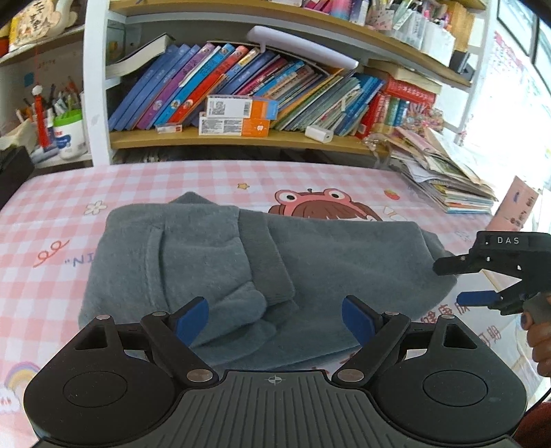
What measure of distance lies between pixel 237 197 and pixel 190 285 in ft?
0.72

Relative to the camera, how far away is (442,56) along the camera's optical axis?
0.41m

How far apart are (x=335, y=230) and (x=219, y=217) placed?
0.506 feet

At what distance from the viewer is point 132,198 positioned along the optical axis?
344 millimetres

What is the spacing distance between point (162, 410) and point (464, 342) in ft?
0.31

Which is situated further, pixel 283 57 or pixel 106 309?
pixel 283 57

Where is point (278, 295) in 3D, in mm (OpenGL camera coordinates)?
(2, -44, -195)

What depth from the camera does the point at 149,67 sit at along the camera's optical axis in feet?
1.30

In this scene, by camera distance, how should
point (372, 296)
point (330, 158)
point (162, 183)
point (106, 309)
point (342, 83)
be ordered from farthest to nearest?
point (330, 158) > point (342, 83) > point (162, 183) > point (372, 296) > point (106, 309)

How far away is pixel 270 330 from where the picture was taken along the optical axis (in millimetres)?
194

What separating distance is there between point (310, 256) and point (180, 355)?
0.22 m

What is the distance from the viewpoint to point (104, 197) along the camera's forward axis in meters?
0.33

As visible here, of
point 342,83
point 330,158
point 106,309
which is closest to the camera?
point 106,309

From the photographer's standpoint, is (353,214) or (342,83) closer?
(353,214)

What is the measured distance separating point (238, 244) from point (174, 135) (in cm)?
36.4

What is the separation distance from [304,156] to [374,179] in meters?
0.27

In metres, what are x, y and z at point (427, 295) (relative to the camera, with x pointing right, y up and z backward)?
(0.173, -0.066, -0.255)

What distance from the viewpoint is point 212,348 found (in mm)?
166

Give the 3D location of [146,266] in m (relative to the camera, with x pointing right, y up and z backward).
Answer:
(-0.101, -0.022, -0.181)

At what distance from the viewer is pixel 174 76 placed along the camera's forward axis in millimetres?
420

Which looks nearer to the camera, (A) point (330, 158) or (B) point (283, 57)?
(B) point (283, 57)

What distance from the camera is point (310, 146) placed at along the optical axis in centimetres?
53.4

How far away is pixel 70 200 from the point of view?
31.6cm
